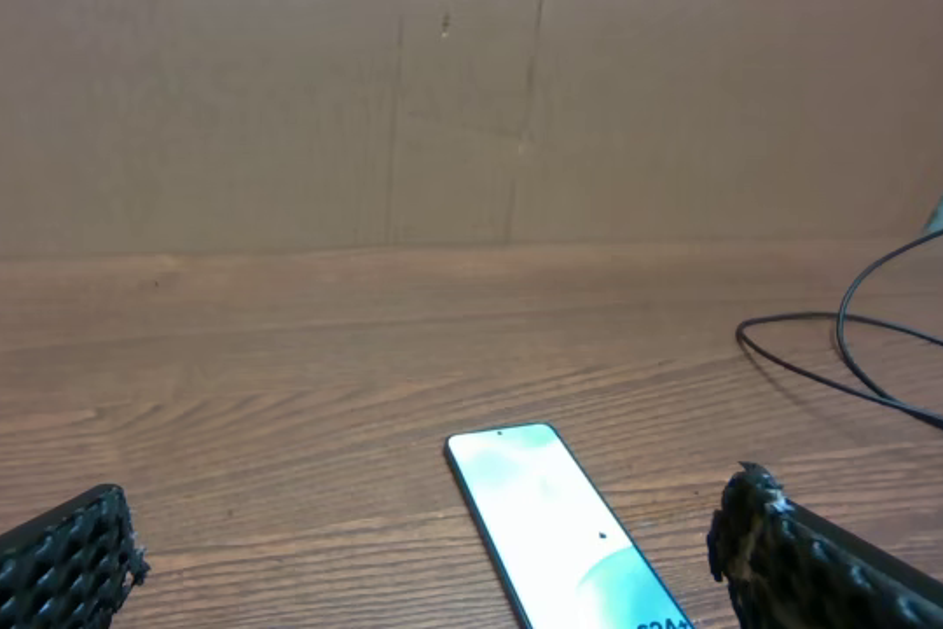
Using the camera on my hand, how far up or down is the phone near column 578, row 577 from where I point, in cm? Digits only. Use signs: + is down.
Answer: 16.8
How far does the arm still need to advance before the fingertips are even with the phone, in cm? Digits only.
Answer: 12.4
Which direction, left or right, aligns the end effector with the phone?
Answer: right
